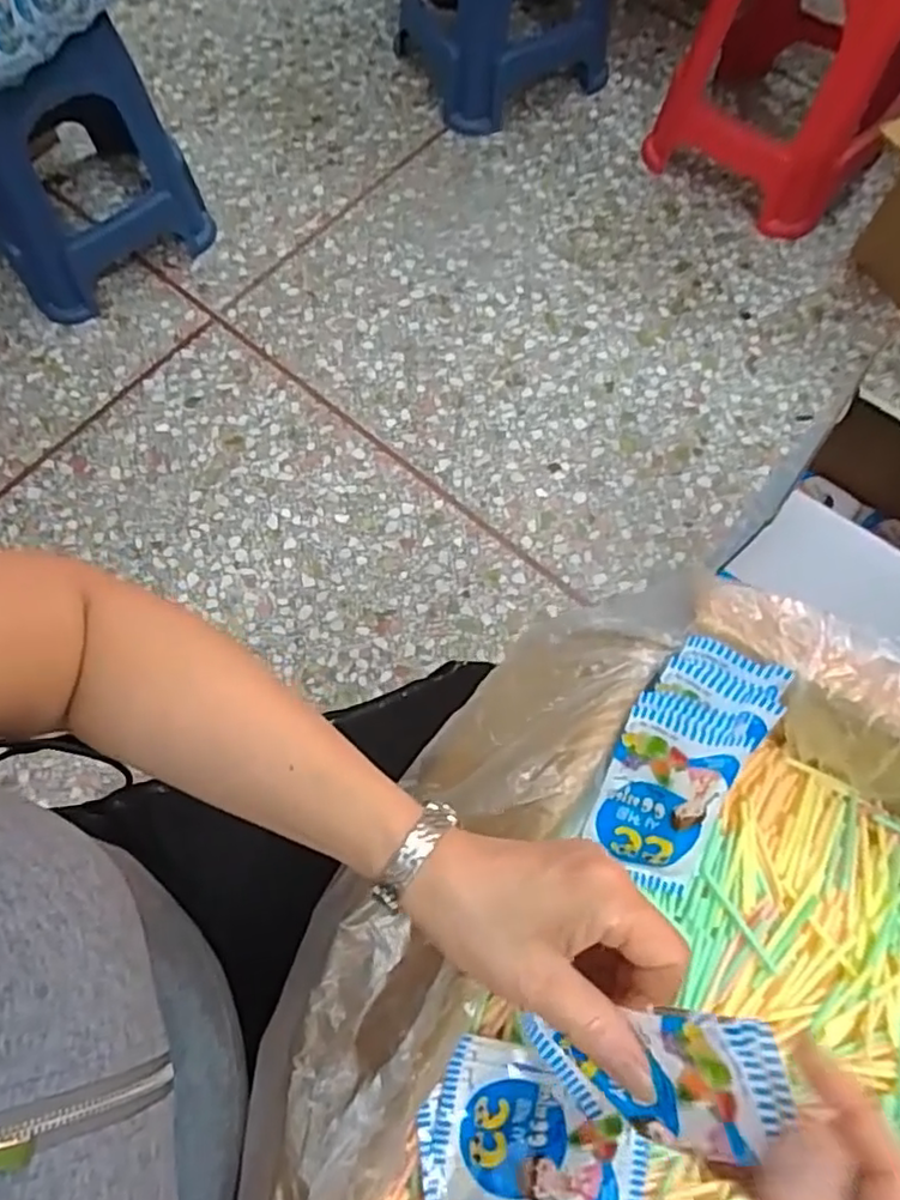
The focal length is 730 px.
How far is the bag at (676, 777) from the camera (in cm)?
39.3
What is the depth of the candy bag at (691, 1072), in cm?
27.4
